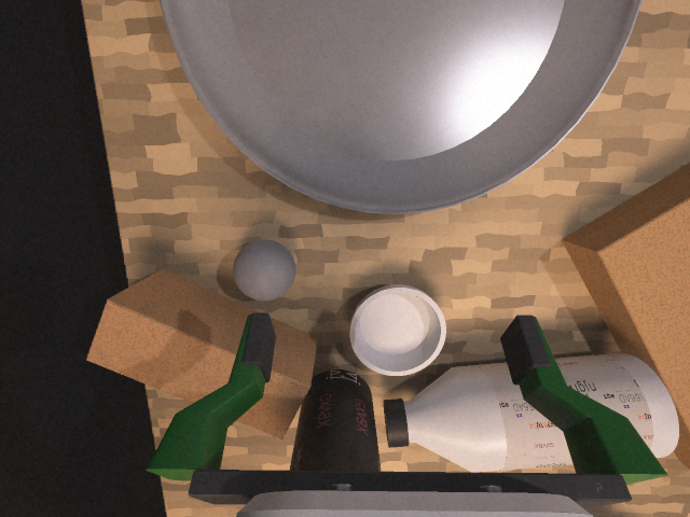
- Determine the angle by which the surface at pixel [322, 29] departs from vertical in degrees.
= 90
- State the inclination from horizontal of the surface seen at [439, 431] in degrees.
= 36
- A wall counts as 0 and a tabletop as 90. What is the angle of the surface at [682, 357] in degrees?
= 90
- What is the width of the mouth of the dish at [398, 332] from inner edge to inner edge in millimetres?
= 58
